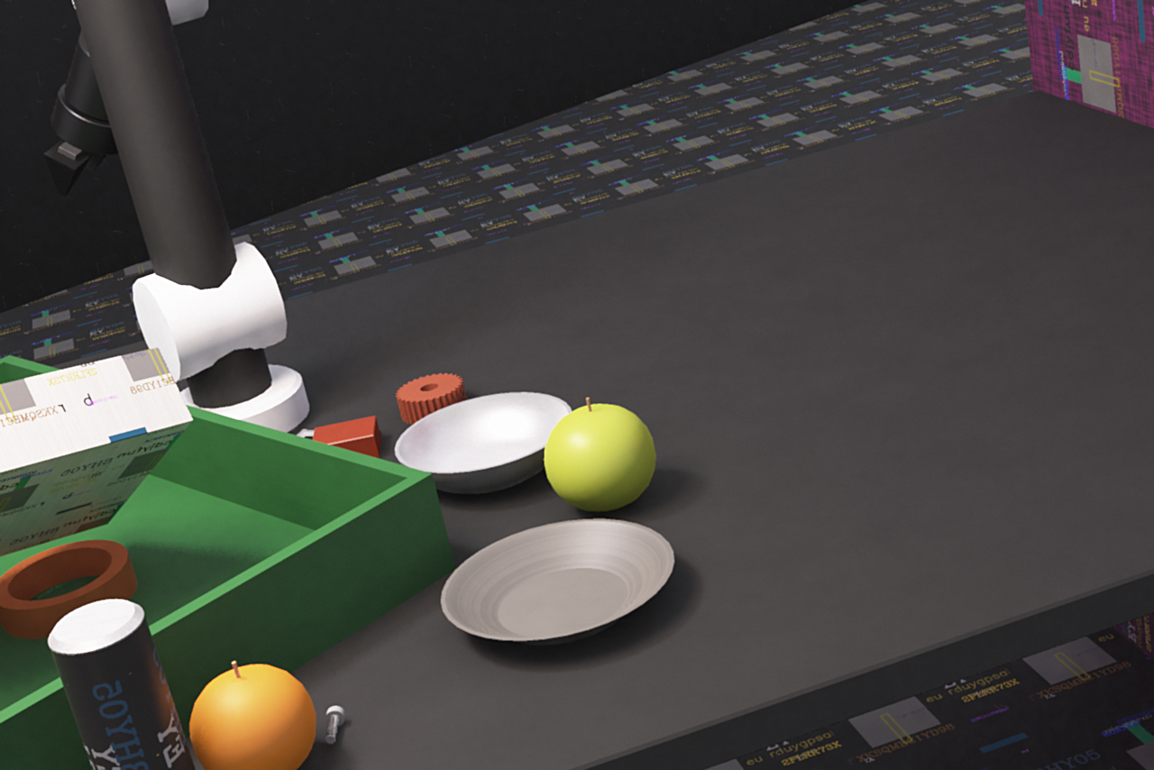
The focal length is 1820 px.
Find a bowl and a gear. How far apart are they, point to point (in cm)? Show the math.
Bowl: pixel (482, 441), depth ≈ 143.6 cm
Gear: pixel (429, 396), depth ≈ 151.2 cm
Gap in the image plane ≈ 6.0 cm
Depth gap = 151.2 − 143.6 = 7.6 cm
Straight-line distance = √(gap in the image plane² + depth gap²) = √(6.0² + 7.6²) = 9.7 cm
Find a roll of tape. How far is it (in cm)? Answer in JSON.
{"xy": [58, 571], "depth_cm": 135.7}
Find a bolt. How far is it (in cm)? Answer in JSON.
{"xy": [334, 722], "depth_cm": 109.4}
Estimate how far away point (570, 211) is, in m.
4.35
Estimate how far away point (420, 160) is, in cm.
505.4
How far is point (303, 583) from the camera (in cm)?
117.2
